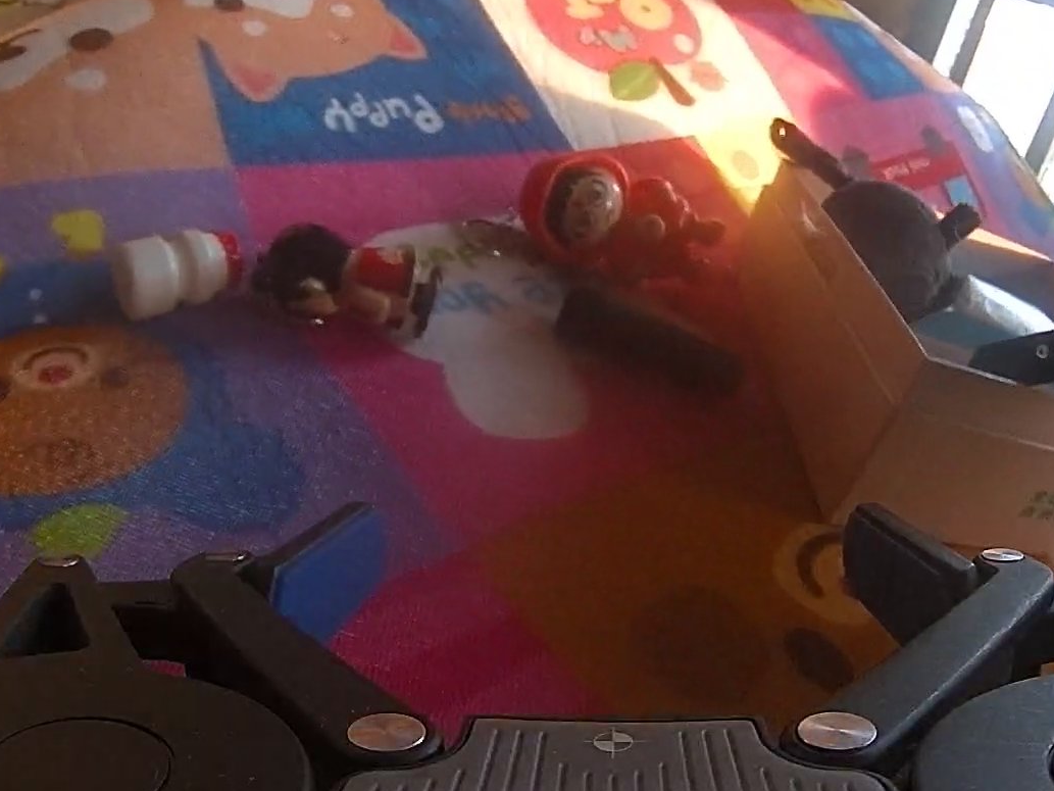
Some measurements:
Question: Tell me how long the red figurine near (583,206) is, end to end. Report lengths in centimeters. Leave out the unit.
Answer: 9.4

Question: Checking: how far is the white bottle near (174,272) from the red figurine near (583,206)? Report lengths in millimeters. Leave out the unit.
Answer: 173

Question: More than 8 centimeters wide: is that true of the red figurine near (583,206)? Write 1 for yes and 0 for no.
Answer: 0

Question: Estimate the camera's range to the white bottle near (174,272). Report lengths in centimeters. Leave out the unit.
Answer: 22.1

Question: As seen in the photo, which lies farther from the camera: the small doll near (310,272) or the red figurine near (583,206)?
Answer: red figurine

